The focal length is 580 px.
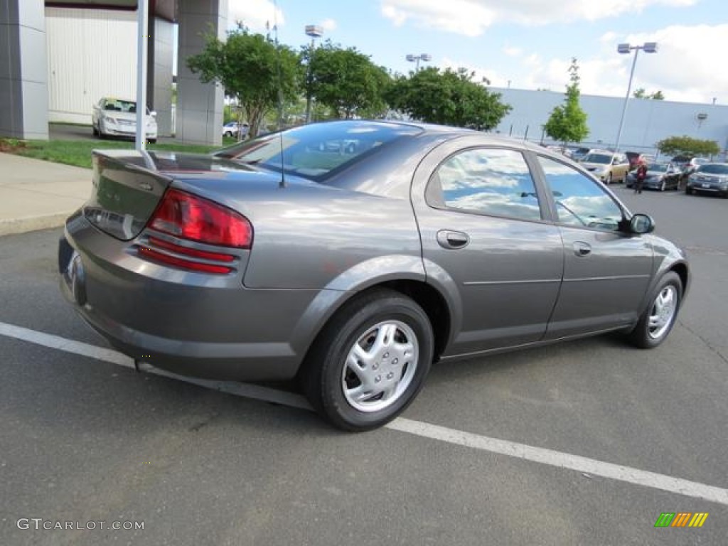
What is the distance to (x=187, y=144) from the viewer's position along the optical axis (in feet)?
70.6

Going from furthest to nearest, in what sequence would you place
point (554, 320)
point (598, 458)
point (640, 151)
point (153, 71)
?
point (640, 151)
point (153, 71)
point (554, 320)
point (598, 458)

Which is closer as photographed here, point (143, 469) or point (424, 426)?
point (143, 469)

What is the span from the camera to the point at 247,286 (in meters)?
2.45

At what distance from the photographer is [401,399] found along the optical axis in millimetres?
3162

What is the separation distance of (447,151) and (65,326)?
111 inches

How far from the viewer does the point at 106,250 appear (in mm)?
2648

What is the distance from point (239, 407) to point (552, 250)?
6.76 ft

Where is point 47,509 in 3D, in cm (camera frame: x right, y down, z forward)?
(-123, 92, 225)

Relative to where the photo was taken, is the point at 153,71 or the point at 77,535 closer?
the point at 77,535

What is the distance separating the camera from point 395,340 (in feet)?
10.0

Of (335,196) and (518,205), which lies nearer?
(335,196)

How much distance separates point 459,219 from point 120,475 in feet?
6.73

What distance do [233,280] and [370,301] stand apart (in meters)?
0.72

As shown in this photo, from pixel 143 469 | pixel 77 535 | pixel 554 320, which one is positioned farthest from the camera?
pixel 554 320

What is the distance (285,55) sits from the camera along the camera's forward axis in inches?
707

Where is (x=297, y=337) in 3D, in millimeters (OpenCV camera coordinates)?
(-303, 293, 2646)

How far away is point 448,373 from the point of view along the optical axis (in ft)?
12.9

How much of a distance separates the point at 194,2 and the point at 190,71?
241 centimetres

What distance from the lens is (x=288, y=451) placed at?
9.22ft

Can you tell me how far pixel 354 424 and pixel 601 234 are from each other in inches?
86.3

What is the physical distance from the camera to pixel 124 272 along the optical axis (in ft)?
8.18

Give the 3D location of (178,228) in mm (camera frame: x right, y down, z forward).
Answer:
(-784, -187, 2449)
